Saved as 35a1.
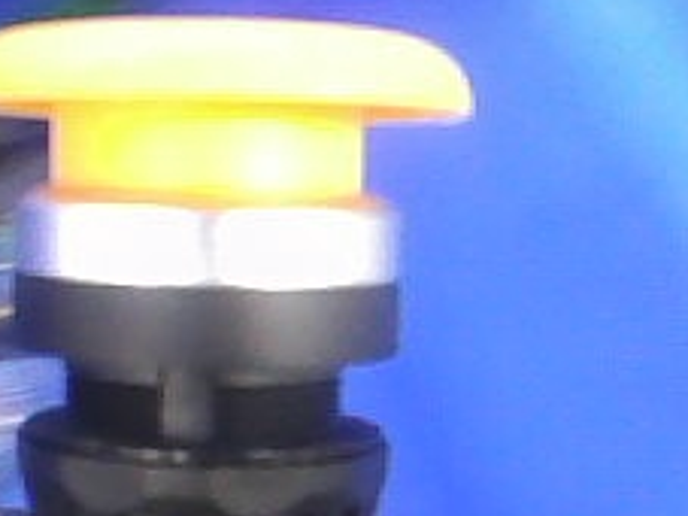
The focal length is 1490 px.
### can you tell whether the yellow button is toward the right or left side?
Left.

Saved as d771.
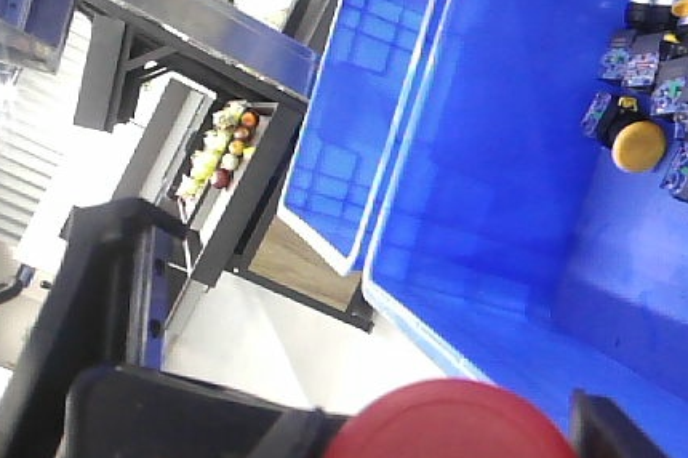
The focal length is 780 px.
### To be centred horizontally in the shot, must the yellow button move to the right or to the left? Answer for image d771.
Left.

